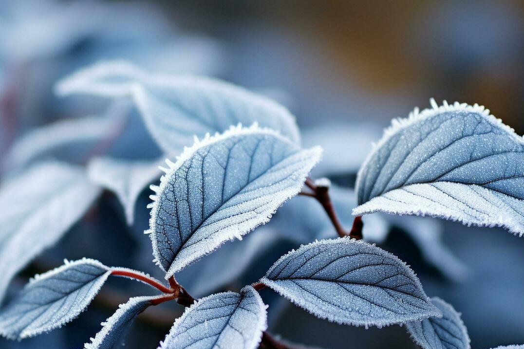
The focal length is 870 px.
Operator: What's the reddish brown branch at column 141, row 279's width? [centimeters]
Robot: About 0.2cm
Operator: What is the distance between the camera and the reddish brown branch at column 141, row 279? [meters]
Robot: About 0.189m
